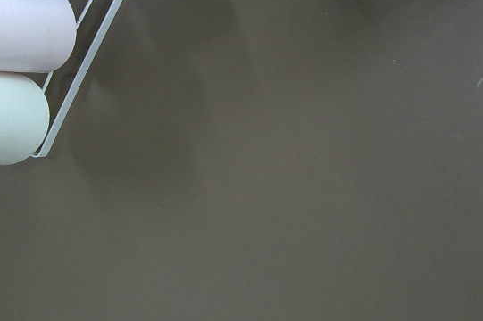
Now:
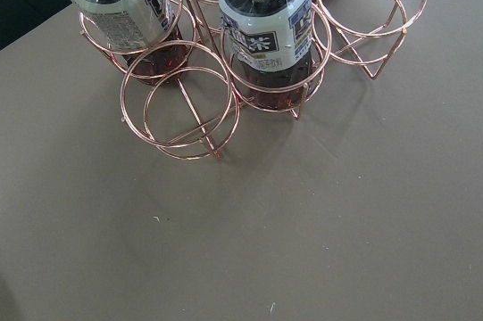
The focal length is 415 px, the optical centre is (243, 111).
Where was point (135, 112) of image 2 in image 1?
out of view
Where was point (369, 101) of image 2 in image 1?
out of view
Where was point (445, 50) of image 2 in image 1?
out of view
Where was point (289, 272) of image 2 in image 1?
out of view
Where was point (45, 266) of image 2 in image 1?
out of view
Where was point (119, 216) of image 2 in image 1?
out of view
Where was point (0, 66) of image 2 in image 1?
out of view
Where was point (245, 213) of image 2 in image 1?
out of view
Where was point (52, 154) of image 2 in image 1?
out of view
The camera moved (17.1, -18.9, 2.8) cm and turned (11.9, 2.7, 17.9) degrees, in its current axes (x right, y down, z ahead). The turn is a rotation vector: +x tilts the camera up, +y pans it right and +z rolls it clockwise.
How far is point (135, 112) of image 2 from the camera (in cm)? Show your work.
Match in image 1: out of view, so can't triangulate
Estimated depth: about 43.9 cm
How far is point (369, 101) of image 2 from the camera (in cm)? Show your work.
Match in image 1: out of view, so can't triangulate
Estimated depth: about 42.2 cm
